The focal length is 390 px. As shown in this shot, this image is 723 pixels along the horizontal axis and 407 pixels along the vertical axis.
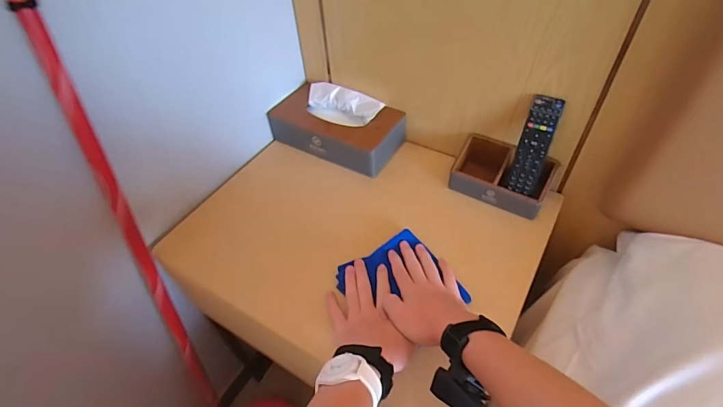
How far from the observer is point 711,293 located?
1.543 feet

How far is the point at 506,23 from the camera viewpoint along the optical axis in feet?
1.779

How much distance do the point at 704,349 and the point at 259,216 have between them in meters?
0.658

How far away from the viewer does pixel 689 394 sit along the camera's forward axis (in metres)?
0.399

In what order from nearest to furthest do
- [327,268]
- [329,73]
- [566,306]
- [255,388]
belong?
[566,306] → [327,268] → [329,73] → [255,388]

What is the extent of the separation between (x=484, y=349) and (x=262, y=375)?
0.962m

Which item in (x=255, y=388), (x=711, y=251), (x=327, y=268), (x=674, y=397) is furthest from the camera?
(x=255, y=388)

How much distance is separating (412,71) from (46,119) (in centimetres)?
57.2

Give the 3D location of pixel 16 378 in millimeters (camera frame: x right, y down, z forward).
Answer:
(-453, 230, 519)

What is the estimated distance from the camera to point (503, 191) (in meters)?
0.653

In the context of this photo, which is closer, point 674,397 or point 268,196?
point 674,397

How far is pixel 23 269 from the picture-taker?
1.651ft

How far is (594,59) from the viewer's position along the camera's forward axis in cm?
52.4

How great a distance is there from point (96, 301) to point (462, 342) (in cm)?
58.3

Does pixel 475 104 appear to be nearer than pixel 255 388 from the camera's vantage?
Yes

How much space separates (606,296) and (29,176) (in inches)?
31.91

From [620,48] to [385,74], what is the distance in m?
0.384

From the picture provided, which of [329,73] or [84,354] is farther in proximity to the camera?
[329,73]

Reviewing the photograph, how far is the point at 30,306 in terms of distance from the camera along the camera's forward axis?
20.32 inches

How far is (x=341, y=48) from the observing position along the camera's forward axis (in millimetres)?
769

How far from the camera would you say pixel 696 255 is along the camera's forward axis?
1.672 ft

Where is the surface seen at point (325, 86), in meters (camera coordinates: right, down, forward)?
(-0.075, -0.244, 0.821)

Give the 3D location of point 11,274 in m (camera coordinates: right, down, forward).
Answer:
(-0.429, 0.087, 0.483)
